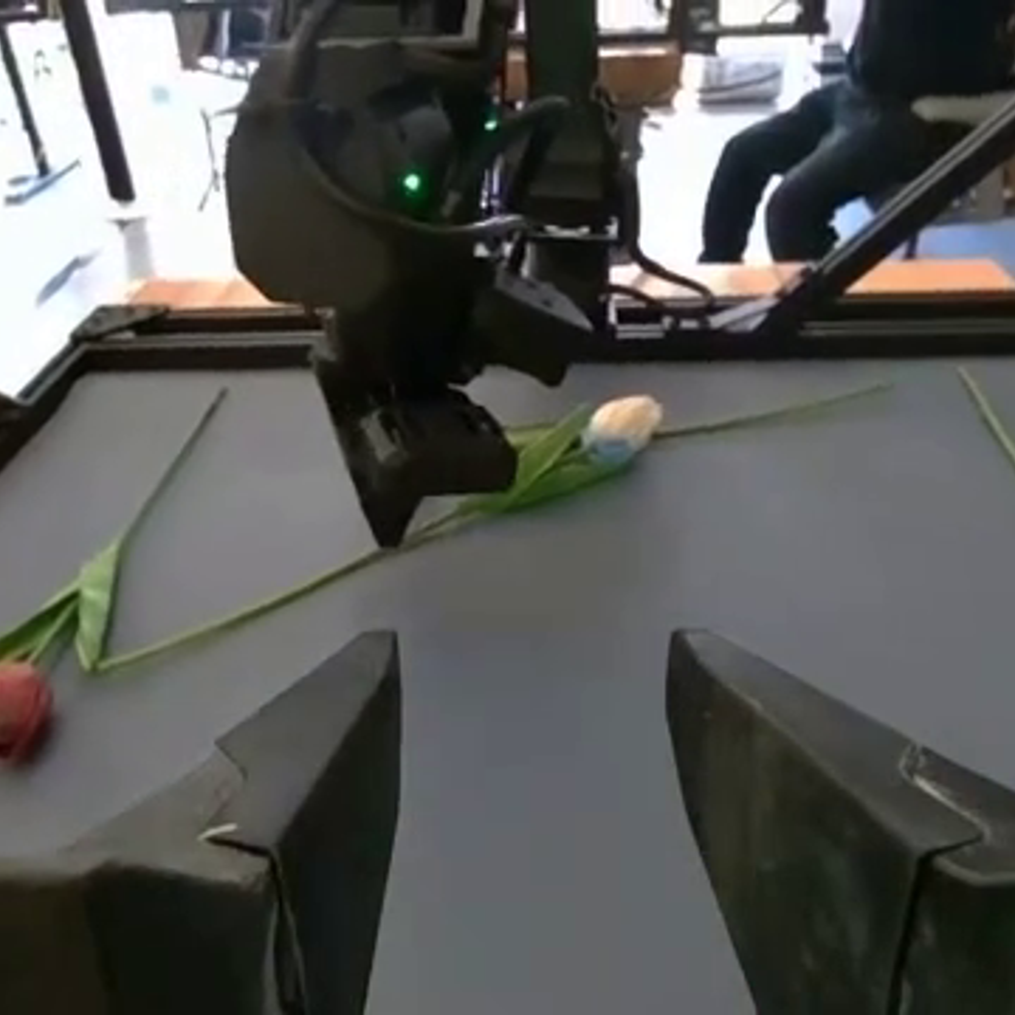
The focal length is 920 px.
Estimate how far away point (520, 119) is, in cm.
33.4
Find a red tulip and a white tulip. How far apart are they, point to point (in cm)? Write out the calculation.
Red tulip: pixel (1, 703), depth ≈ 37.9 cm
White tulip: pixel (618, 424), depth ≈ 52.8 cm
Difference across the image ≈ 31.3 cm
Depth difference = 52.8 − 37.9 = 14.9 cm
Straight-line distance = √(difference across the image² + depth difference²) = √(31.3² + 14.9²) = 34.7 cm
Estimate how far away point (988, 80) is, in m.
1.951
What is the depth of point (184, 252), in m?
3.477
